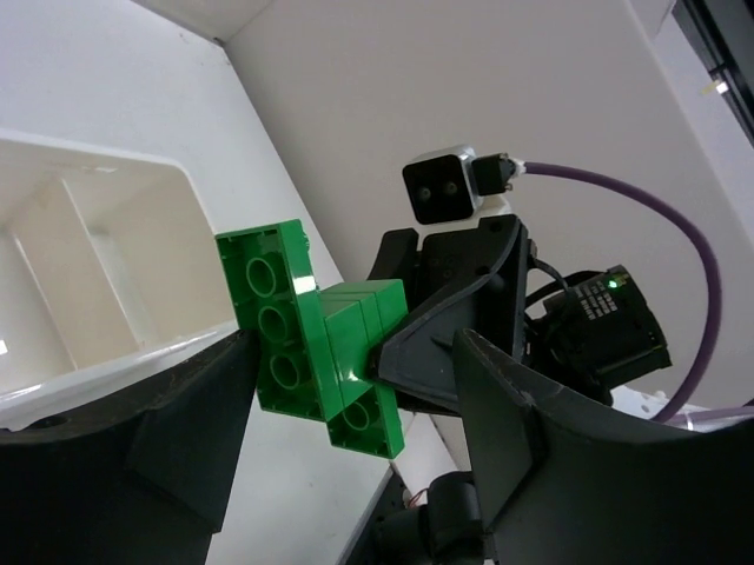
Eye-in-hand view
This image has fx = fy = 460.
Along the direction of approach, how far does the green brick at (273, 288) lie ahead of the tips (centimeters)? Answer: 0.9
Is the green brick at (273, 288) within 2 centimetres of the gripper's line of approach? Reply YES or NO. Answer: NO
